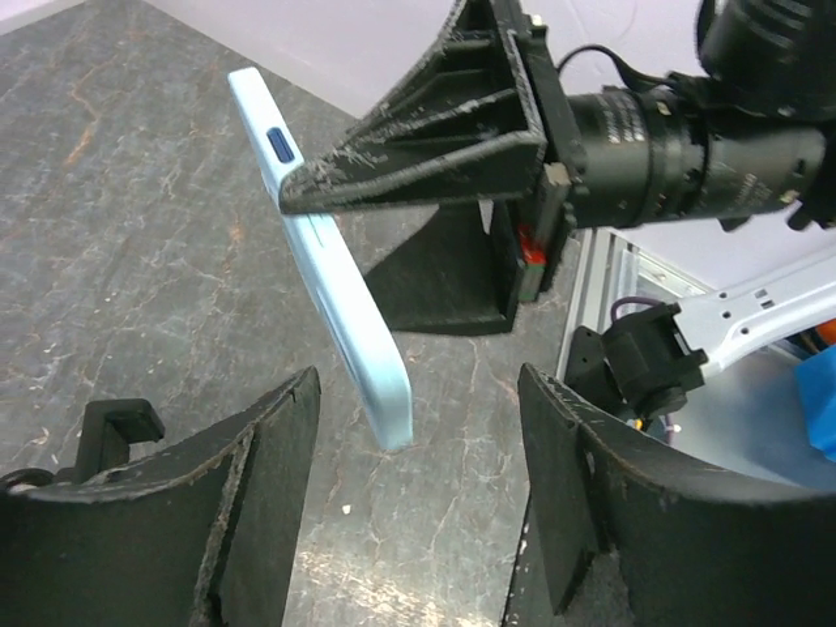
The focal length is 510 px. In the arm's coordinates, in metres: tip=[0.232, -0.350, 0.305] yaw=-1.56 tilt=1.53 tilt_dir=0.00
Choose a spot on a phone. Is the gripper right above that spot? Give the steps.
Phone: at (332, 277)
Where the gripper would land: (298, 571)
Gap right in the image ≈ -0.030 m (measured parallel to the ground, though from here the point appears right of the landing spot)
Gap up in the image ≈ 0.021 m
Image right, in the arm's axes = (cos(yaw), sin(yaw)) = (cos(-1.56), sin(-1.56)) = (0.011, -1.000)
Image up, in the arm's axes = (-sin(yaw), cos(yaw)) = (1.000, 0.011)
Move = gap right · image right + gap up · image up = -0.030 · (0.011, -1.000) + 0.021 · (1.000, 0.011) = (0.021, 0.030) m
New position = tip + move = (0.232, -0.350) + (0.021, 0.030) = (0.253, -0.320) m
Distance to move = √(0.021² + 0.030²) = 0.037 m
Lined up (within 0.02 m)? 0.037 ≥ 0.02, so no
